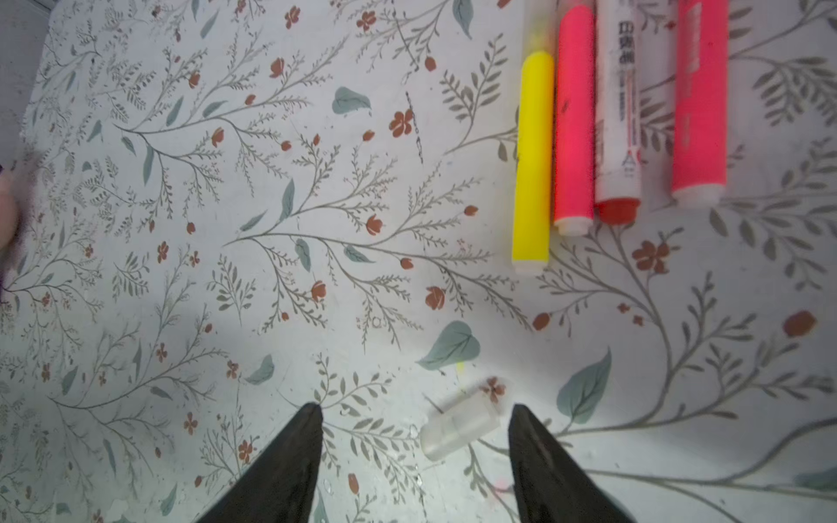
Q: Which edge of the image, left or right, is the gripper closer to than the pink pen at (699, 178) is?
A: left
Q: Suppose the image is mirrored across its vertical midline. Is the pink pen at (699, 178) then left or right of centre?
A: left
